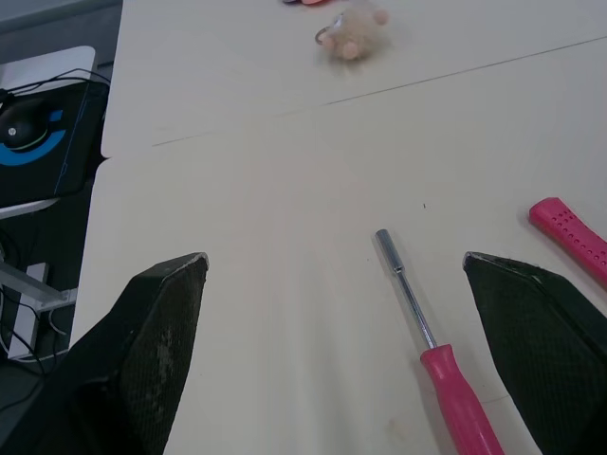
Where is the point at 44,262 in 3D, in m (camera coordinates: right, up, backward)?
(-0.690, -0.090, -0.963)

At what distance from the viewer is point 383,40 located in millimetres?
406

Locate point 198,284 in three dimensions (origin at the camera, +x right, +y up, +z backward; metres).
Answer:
(-0.028, -0.015, -0.096)

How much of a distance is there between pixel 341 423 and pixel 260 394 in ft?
0.170

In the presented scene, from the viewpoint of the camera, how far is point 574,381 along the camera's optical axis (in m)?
0.063

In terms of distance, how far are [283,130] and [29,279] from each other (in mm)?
824

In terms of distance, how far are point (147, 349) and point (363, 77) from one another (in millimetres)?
368

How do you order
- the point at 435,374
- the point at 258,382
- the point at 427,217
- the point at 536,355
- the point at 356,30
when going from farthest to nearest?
the point at 356,30 → the point at 427,217 → the point at 258,382 → the point at 435,374 → the point at 536,355

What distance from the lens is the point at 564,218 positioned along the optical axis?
9.49 inches

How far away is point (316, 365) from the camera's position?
0.233 m

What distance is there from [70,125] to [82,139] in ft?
0.174

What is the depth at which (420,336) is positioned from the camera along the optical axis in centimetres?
23.1

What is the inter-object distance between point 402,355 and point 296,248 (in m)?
0.105

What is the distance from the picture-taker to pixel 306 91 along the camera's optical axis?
380mm

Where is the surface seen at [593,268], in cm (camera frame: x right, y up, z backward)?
(17.1, -2.5, -22.5)

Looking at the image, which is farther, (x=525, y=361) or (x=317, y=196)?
(x=317, y=196)

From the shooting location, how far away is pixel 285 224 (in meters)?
0.294

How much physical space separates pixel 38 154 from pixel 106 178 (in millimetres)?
350

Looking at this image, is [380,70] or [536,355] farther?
[380,70]

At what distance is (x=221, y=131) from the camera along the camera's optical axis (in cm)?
36.9

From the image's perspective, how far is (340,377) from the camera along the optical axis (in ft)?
0.743

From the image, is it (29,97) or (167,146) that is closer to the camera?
(167,146)

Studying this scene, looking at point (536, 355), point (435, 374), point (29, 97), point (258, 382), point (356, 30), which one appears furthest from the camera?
point (29, 97)
